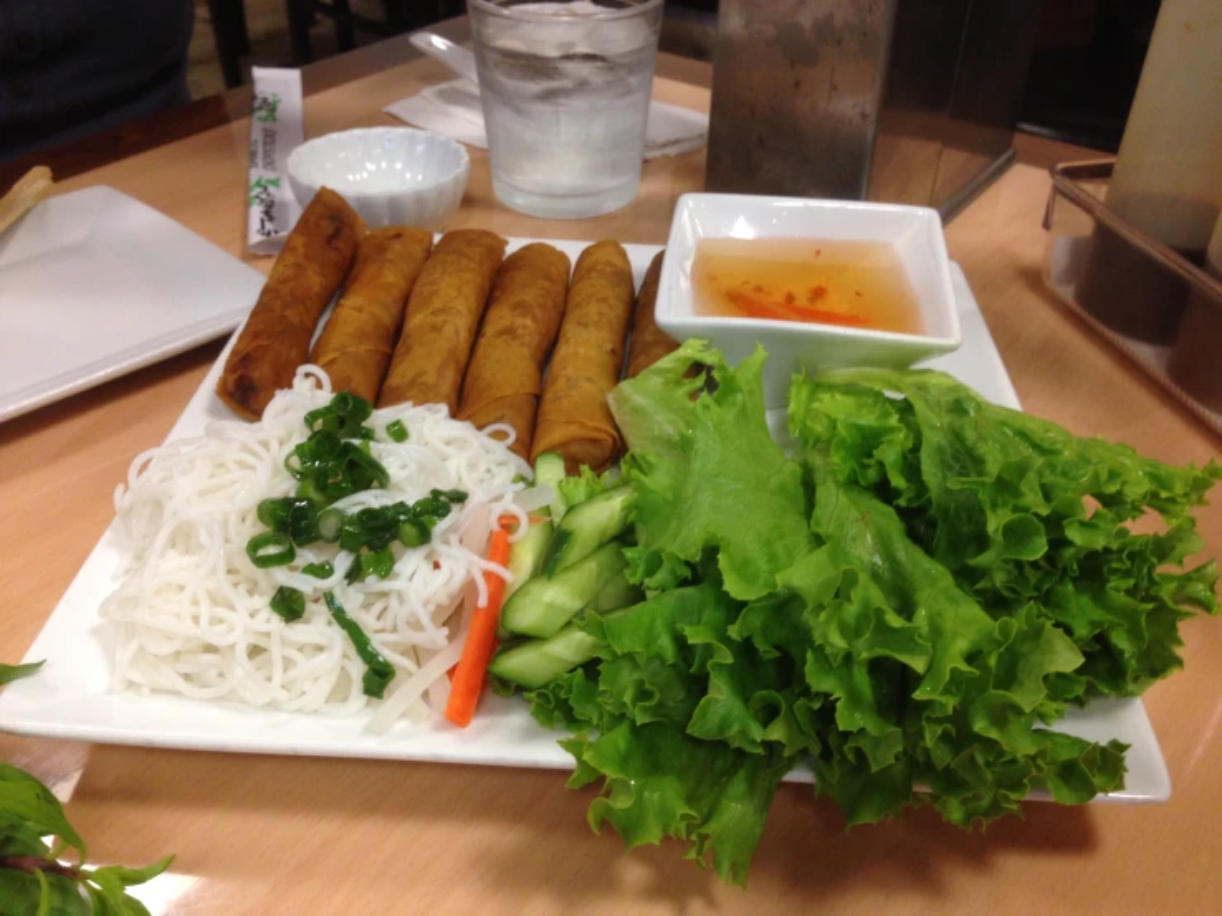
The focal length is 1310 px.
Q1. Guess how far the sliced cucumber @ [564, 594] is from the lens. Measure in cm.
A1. ~33 centimeters.

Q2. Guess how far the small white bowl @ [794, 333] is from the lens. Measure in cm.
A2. ~39 centimeters.

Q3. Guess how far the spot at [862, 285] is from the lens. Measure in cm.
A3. ~43 centimeters.

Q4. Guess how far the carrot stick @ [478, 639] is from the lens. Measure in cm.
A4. ~33 centimeters.

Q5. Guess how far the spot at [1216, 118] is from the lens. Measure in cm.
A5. ~44 centimeters.

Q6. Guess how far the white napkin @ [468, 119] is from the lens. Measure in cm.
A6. ~65 centimeters.

